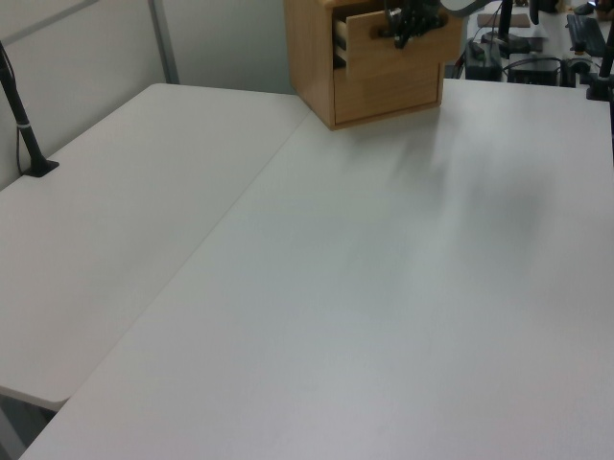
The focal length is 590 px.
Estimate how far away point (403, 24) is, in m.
1.317
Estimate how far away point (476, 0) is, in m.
1.049
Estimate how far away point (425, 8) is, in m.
1.237
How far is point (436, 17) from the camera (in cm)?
131.6
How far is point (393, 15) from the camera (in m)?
1.283
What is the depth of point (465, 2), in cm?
105.8
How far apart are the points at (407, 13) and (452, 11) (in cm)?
20.1
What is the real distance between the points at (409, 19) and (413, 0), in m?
0.057
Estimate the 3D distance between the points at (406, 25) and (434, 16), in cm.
6.7
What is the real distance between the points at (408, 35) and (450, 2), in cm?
27.9
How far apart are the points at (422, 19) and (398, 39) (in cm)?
8.1
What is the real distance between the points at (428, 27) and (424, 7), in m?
0.097
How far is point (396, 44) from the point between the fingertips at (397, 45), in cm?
1.5
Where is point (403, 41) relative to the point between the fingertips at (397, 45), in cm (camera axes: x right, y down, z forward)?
1.1, -0.4, -1.6
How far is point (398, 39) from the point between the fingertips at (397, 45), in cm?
2.8
